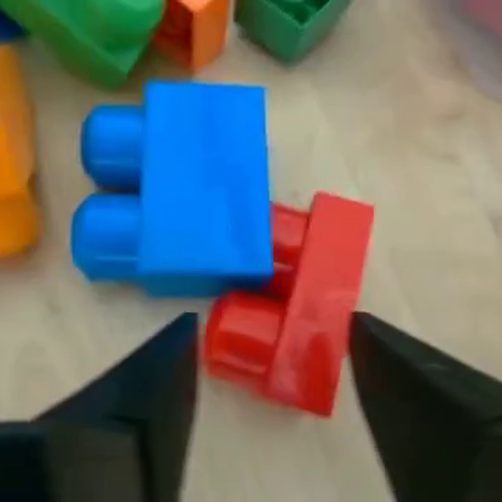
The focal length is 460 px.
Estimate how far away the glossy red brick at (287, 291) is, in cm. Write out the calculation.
Physical size ≈ 5.5 cm
Opposite edges: (263, 396), (307, 209)
Size in the image = √((307 − 263)² + (396 − 209)²) = 192 px
Distance = focal length × physical size / size in the image = 460 × 5.5 / 192 = 13.2 cm
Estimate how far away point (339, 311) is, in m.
0.124
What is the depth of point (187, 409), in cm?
9.1
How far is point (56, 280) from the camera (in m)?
0.152
